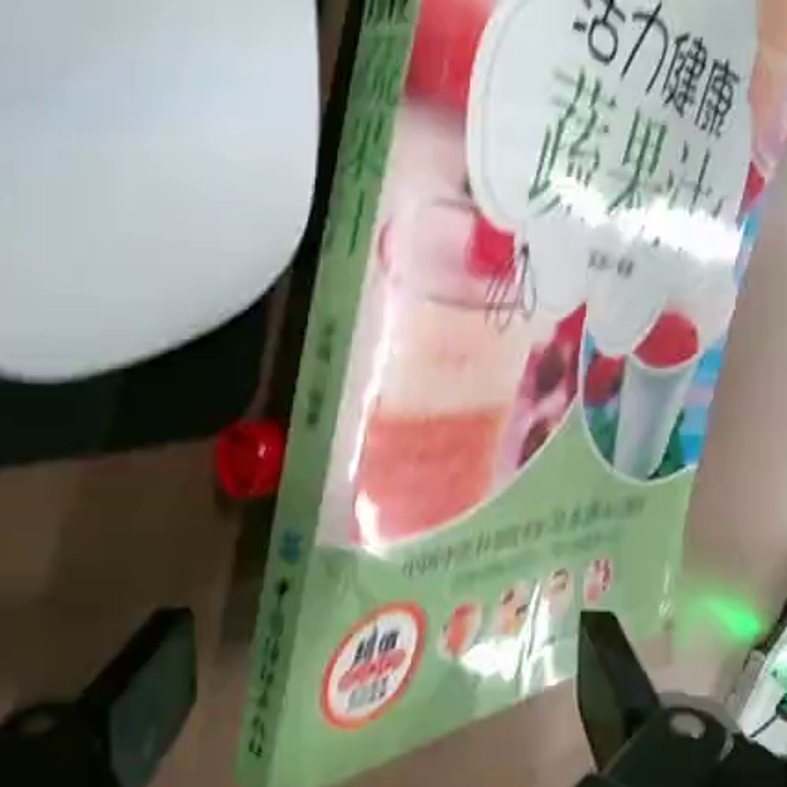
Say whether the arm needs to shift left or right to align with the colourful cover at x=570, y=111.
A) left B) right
B
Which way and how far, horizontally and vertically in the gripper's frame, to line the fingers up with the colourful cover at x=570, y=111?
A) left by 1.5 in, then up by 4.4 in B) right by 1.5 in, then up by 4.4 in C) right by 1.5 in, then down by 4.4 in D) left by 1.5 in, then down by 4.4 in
B
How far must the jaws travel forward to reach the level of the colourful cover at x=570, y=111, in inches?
0.5 in
